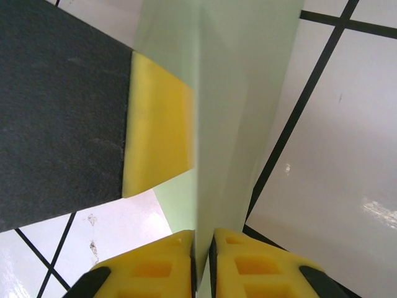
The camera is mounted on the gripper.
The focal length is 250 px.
In the gripper's frame, the upright paper at column 242, row 93 sits relative to its pointing line, up or down, at 4.5 centimetres up.
In the gripper's forward direction, the gap from the tips to the upright paper at column 242, row 93 measures 5.0 centimetres.
With the gripper as reference, the upright paper at column 242, row 93 sits to the right.
